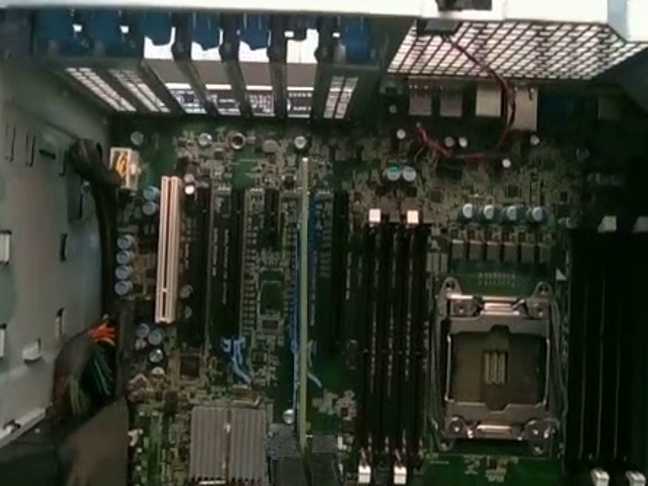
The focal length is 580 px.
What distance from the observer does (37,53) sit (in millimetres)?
235

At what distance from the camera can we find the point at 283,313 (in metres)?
0.346

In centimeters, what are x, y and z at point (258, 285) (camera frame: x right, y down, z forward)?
(-4.0, 2.6, 34.6)

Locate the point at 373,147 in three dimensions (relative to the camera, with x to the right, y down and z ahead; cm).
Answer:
(2.9, -5.8, 35.1)

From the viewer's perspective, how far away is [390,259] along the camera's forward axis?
1.140 ft

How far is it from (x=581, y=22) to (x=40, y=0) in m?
0.191

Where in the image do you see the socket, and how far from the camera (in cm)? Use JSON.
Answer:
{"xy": [495, 364], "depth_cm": 35.1}

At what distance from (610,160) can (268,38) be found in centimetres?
23.4

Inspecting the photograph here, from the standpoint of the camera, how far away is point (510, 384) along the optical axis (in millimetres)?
351

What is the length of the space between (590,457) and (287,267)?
0.211 m

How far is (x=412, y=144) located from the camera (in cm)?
35.1

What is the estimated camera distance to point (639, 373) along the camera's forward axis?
35.7 cm

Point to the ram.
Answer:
(303,299)

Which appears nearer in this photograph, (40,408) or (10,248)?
(10,248)

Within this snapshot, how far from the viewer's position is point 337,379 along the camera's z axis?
0.347 meters

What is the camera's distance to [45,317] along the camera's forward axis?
10.40 inches

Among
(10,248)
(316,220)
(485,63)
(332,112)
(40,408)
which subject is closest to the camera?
(10,248)

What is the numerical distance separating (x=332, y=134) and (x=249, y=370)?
0.151 meters

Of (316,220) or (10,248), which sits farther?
(316,220)
